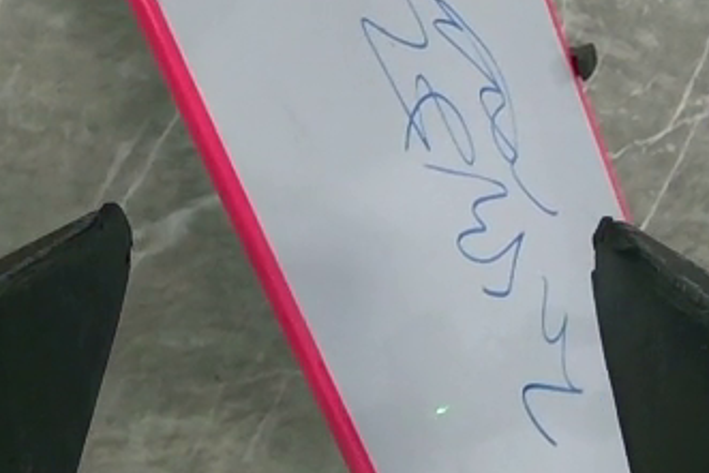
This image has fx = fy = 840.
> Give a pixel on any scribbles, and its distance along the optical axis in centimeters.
(x=470, y=153), 34.9 cm
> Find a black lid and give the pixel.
no black lid visible
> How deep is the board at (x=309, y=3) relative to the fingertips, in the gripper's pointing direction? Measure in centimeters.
12.7
